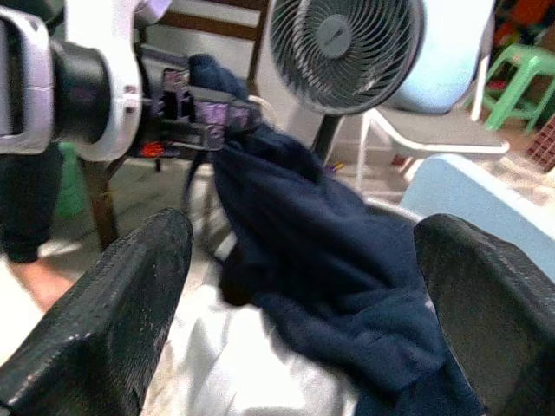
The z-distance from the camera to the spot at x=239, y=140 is 10.6 in.
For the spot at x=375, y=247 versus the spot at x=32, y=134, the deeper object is the spot at x=375, y=247.
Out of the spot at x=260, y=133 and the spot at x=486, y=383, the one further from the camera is the spot at x=260, y=133.
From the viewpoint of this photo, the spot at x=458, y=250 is 3.2 in away.
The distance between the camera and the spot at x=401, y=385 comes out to 8.5 in.
